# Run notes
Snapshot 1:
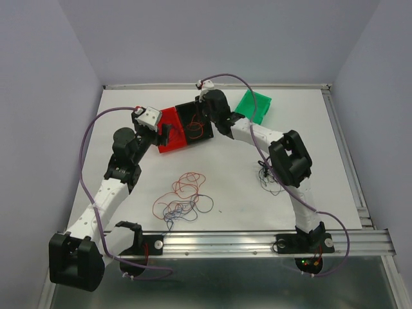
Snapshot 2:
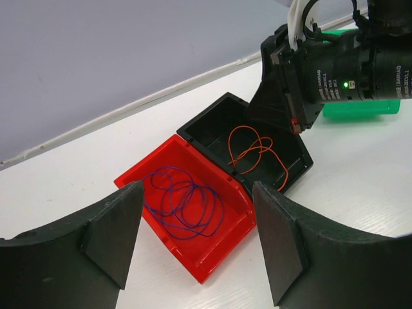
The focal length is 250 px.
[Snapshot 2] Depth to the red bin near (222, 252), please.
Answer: Maybe 32.4 cm.
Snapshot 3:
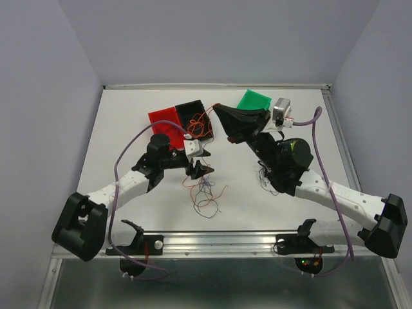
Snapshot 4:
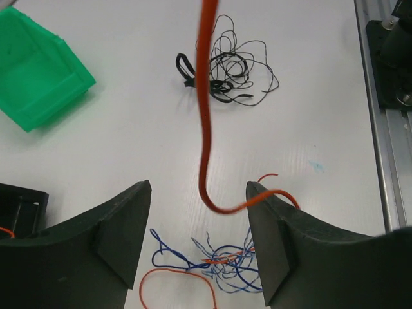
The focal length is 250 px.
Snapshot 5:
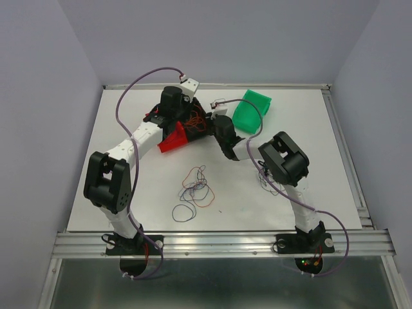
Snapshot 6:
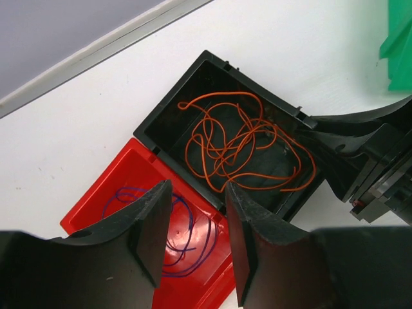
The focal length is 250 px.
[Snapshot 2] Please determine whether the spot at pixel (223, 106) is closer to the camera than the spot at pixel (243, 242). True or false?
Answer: false
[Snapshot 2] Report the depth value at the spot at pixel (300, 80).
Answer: 22.5 cm or so.
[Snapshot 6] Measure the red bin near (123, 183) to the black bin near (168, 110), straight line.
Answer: The distance is about 10.0 cm.
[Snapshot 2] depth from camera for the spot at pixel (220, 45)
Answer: Roughly 57.2 cm.
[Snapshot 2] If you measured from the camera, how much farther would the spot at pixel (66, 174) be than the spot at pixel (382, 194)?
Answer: The spot at pixel (66, 174) is farther by 11.9 cm.
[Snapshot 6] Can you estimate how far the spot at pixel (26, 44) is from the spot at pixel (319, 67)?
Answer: Roughly 41.3 cm in a straight line.
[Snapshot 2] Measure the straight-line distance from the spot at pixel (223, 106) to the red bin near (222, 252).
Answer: Around 23.6 cm.
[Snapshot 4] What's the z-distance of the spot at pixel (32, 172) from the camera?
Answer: I'd say 33.7 cm.
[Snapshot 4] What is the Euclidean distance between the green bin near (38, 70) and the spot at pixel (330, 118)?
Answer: About 48.3 cm, straight-line.
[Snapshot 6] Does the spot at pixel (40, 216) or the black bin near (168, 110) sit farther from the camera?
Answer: The spot at pixel (40, 216) is farther.
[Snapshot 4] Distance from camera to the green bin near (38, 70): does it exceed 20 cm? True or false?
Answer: true
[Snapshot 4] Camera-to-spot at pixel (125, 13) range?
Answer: It's about 50.2 cm away.
